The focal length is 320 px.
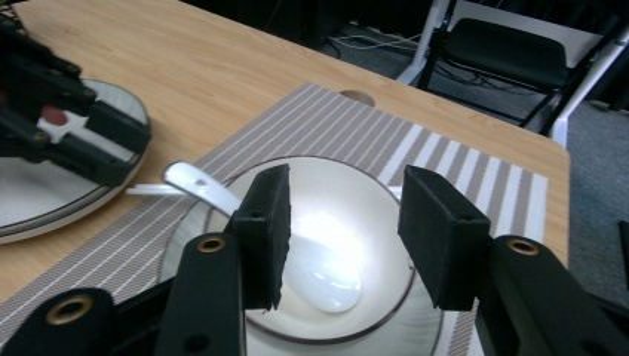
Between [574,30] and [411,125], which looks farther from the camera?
[574,30]

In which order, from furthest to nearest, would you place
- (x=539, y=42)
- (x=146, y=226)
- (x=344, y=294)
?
(x=539, y=42)
(x=146, y=226)
(x=344, y=294)

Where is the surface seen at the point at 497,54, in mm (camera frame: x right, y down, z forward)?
(565, -380, 985)

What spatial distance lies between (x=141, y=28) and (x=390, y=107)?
1.299 feet

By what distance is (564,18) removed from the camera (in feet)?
4.910

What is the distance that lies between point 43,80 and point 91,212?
0.104 meters

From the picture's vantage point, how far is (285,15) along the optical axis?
61.52 inches

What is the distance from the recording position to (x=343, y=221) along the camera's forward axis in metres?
0.219

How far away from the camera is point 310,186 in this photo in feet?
0.719

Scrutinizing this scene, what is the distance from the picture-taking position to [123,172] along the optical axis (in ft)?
0.657

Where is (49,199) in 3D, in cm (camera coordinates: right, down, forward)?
(-20.4, 1.7, 24.7)

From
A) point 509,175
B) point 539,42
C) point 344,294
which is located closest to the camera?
point 344,294

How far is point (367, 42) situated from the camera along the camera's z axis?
2.004 metres

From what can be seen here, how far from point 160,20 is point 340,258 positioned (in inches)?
20.18

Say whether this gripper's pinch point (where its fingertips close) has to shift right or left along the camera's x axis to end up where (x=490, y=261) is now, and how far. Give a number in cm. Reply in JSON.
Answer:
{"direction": "right", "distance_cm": 3.0}

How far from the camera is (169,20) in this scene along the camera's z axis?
52.3cm

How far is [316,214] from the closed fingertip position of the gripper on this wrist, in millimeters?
113

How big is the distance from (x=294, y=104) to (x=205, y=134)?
0.112 metres

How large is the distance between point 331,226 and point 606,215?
1387mm

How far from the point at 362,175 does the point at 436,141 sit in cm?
19.2

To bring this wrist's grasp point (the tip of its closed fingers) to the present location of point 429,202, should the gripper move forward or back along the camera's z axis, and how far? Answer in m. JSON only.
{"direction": "back", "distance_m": 0.029}

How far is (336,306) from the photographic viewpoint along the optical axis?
0.596ft

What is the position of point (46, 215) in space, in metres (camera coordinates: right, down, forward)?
(-0.172, 0.025, 0.206)

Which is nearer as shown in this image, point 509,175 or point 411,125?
point 509,175

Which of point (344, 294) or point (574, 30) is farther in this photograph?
point (574, 30)

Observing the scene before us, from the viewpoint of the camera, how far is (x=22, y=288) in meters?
0.209

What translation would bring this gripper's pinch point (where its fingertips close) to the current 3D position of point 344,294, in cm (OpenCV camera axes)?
(0.9, 6.1, 7.4)
